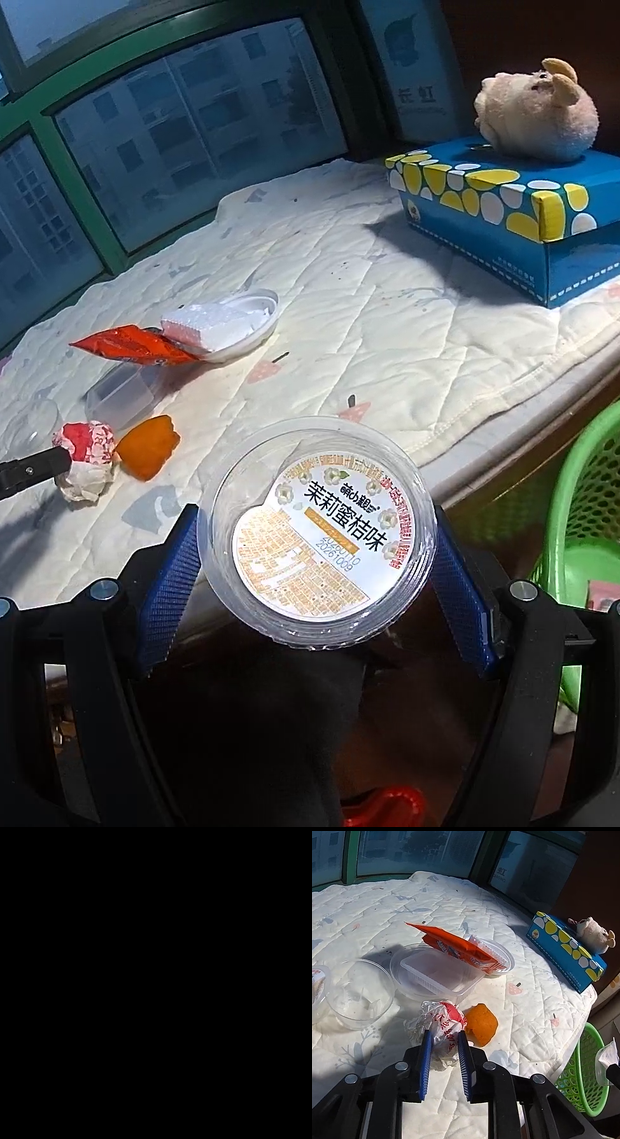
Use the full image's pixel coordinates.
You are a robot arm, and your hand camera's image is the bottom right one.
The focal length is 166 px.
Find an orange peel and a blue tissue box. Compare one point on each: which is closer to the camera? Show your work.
Orange peel: pixel (482, 1024), depth ≈ 17.0 cm
Blue tissue box: pixel (566, 951), depth ≈ 29.5 cm
Compare the depths: 17.0 < 29.5
Closer to the camera: orange peel
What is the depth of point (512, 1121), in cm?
4.3
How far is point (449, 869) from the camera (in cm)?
61.7
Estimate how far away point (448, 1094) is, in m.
0.136
